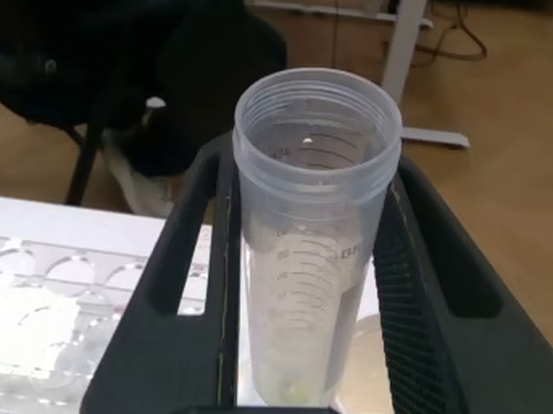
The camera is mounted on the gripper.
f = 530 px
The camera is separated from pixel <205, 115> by 108.5 cm.
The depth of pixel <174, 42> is 92.7 cm.
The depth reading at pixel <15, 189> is 146.8 cm.
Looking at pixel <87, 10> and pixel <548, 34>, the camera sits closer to pixel <87, 10>.
